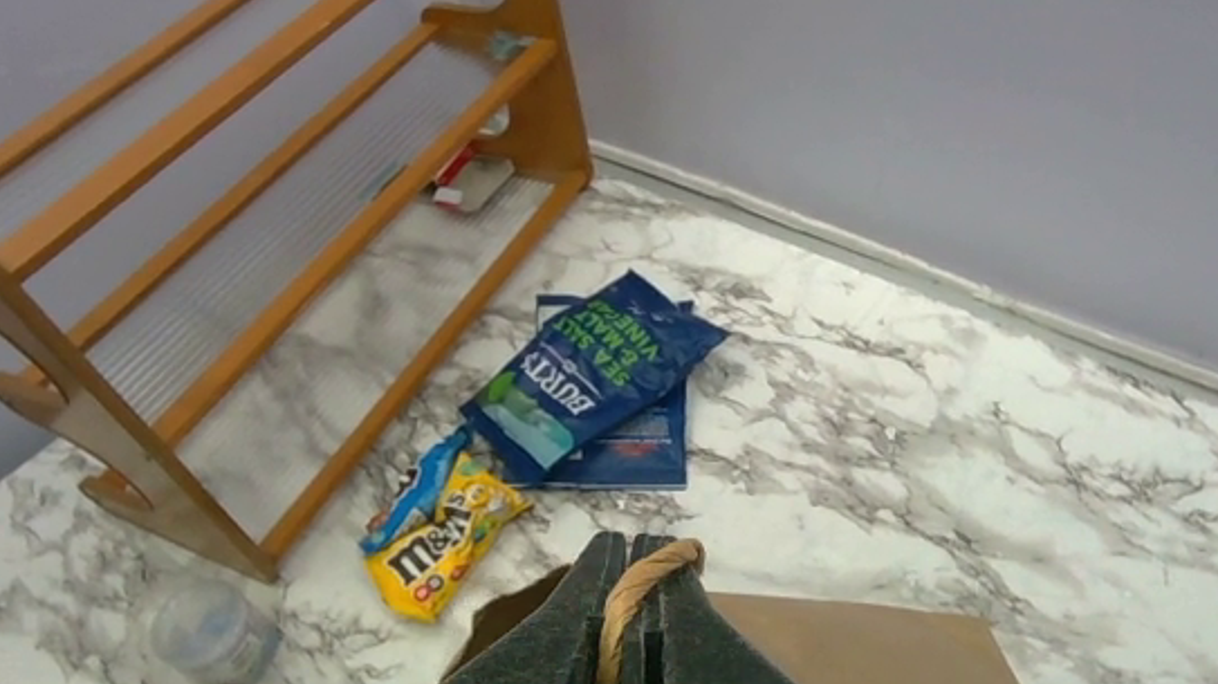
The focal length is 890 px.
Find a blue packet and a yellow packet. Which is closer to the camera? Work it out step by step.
Blue packet: at (615, 350), depth ≈ 67.6 cm
Yellow packet: at (427, 564), depth ≈ 59.6 cm
Depths: 59.6 < 67.6
Answer: yellow packet
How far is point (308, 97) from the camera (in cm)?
83.9
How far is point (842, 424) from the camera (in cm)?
66.2
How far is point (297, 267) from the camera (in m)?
0.638
